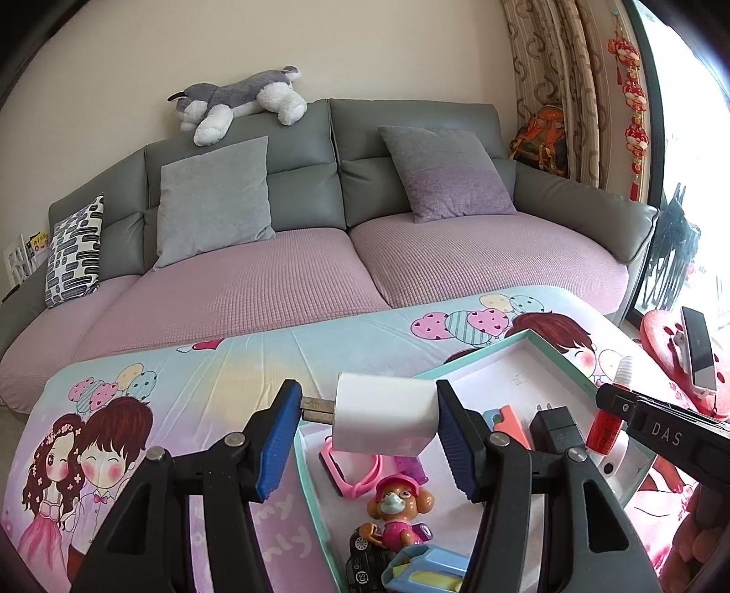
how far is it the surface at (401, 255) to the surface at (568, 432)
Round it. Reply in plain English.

Estimated: 49 cm.

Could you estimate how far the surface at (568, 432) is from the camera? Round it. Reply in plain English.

About 18 cm from the camera.

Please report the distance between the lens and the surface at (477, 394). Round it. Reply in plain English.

The camera is 27 cm from the surface at (477, 394).

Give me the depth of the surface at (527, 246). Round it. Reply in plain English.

Close to 60 cm.

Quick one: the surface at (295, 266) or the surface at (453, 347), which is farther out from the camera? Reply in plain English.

That's the surface at (295, 266).

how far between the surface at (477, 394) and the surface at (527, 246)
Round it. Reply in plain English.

The distance is about 51 cm.

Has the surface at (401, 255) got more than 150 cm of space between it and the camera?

no

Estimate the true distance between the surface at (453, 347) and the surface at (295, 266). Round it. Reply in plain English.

Roughly 39 cm.

